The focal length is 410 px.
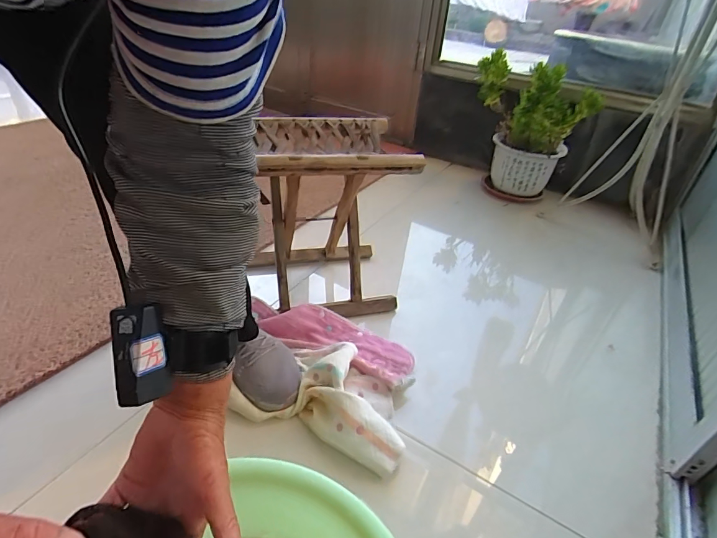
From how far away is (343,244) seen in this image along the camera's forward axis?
3.160 feet

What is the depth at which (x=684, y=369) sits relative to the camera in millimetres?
685

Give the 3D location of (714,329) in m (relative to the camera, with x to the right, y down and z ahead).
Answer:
(0.563, 0.096, 0.649)

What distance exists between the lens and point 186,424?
33.4cm

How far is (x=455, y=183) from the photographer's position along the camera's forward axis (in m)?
1.462

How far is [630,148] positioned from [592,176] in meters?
0.116

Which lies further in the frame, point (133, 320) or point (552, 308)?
point (552, 308)

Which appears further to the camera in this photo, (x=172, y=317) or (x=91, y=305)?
(x=91, y=305)

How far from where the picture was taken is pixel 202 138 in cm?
28.6

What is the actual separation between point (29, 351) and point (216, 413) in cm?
54.5

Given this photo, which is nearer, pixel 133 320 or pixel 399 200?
pixel 133 320

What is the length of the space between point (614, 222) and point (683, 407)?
0.666m

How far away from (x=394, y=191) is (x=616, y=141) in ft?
2.045

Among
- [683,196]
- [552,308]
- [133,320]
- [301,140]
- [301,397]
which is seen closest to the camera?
[133,320]

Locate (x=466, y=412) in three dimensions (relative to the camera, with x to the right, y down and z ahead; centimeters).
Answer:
(56.7, 75.3, 215.5)

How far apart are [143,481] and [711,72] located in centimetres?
180.3

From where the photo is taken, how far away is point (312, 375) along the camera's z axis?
2.107 ft

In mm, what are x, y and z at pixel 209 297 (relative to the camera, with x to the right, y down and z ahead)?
(-115, 22, 316)

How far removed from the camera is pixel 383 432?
59.0 centimetres

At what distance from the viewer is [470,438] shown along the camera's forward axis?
208.9 centimetres

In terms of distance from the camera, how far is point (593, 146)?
3.978ft

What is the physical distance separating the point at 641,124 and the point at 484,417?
1519 millimetres

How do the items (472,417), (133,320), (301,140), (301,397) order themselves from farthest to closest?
(472,417)
(301,140)
(301,397)
(133,320)
